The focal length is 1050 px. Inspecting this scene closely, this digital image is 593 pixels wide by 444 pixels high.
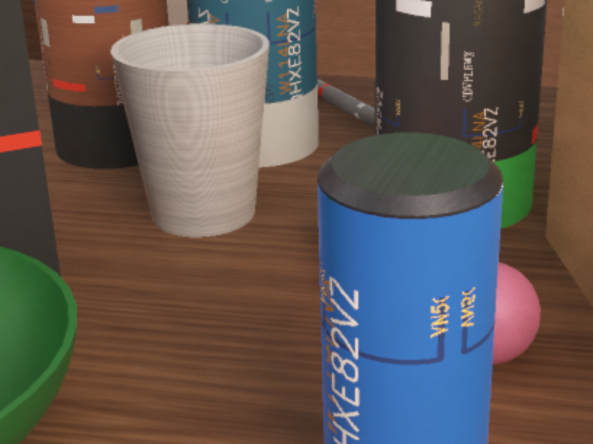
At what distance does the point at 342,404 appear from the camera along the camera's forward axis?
0.315 m

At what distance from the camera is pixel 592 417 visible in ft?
1.326

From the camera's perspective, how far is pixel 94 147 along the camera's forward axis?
0.630 metres

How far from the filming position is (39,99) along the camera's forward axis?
2.457 feet

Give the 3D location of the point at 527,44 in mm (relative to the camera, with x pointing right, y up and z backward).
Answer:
(114, 88, -509)

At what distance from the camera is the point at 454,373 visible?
301mm

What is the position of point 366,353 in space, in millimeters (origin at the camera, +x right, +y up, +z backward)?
(20, -37, -299)

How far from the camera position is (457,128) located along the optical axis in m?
0.518

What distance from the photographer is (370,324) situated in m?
0.294

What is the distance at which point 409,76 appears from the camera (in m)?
0.517

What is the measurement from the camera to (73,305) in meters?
0.400
